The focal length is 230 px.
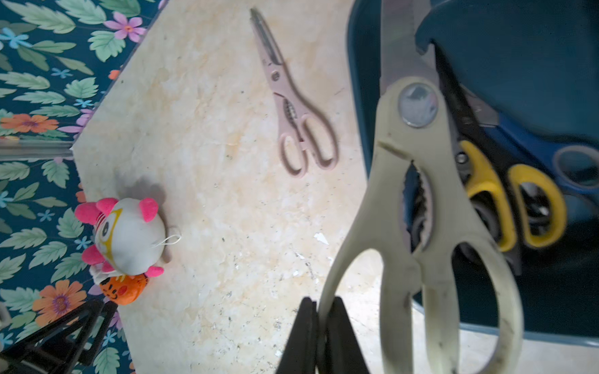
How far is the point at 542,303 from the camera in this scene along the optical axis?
14.5cm

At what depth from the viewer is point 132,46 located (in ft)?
1.445

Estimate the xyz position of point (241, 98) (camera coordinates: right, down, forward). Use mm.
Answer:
(-77, -112, 308)

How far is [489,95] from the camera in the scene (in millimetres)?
168

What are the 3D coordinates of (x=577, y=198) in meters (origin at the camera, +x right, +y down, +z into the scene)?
(0.196, 0.008, 0.152)

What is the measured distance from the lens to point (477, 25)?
0.166 metres

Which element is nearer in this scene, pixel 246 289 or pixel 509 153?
pixel 509 153

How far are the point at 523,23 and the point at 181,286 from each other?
56.0 cm

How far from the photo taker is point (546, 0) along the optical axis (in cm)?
14.6

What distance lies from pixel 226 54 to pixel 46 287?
27.98 inches

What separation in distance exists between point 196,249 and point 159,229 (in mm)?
79

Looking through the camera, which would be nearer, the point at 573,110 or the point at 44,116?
the point at 573,110

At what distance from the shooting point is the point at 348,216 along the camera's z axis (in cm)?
25.2

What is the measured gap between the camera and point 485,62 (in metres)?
0.167

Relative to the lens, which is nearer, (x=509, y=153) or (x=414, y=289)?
(x=414, y=289)

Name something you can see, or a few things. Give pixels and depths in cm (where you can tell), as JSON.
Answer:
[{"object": "table", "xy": [209, 192], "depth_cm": 36.8}, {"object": "cream scissors", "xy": [417, 192]}, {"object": "box", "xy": [561, 44], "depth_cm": 14.6}]

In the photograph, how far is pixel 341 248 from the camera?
3.14 inches

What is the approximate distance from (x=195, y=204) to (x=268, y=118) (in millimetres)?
200
